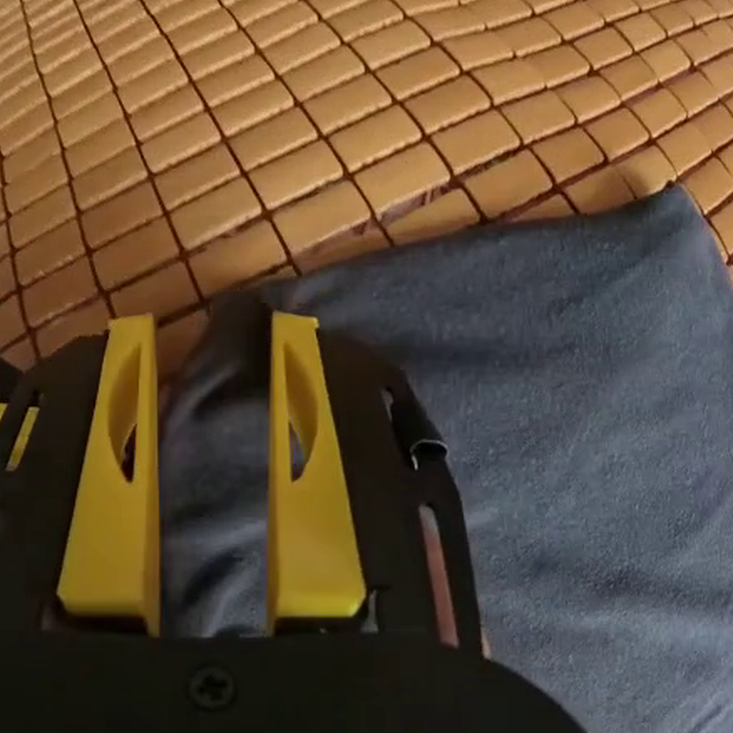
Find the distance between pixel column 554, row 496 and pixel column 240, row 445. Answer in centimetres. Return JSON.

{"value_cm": 10.9}

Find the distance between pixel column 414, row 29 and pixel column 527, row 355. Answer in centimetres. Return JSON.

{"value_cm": 16.2}

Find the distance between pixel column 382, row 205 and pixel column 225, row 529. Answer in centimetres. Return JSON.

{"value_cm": 13.1}

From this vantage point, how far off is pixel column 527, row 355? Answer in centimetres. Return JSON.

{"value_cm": 16.7}

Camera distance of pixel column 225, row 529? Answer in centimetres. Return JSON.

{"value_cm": 14.6}

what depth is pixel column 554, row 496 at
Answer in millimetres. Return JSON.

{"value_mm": 160}

